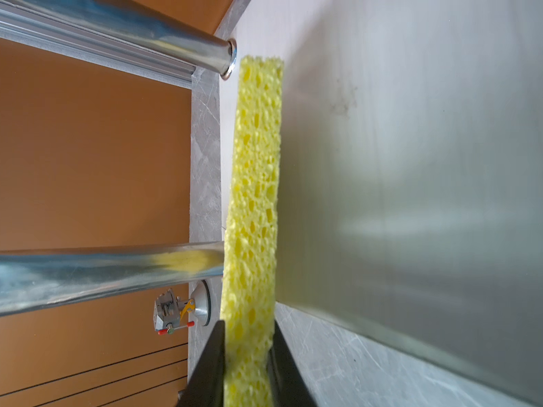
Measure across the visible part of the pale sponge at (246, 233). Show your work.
Real size ≈ 1.7 cm
Edge pixels: (225, 233), (276, 234)
Apparent size = √((276 − 225)² + (234 − 233)²) = 51 px
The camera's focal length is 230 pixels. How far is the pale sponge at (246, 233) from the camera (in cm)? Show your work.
Depth = focal length × real size ÷ apparent size = 230 × 1.7 ÷ 51 = 7.7 cm
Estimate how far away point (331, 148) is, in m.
0.099
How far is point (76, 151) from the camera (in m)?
0.463
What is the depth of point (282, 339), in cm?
7.9
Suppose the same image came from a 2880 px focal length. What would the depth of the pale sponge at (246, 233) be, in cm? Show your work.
Depth = focal length × real size ÷ apparent size = 2880 × 1.7 ÷ 51 = 96.0 cm
